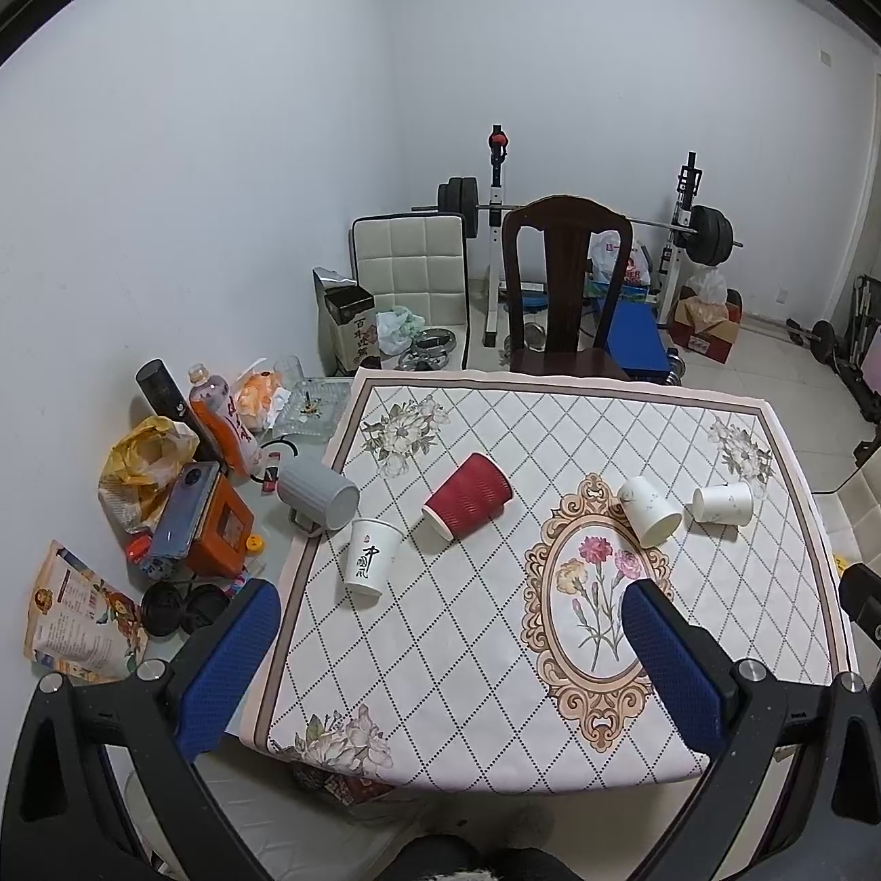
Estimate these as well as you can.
- If the red ribbed cup is going to bump into the grey mug by moving sideways, it has to move which way in the picture, left or right?
- left
- Along the camera's left-right direction, which way would the red ribbed cup have to move to get farther from the grey mug: right or left?
- right
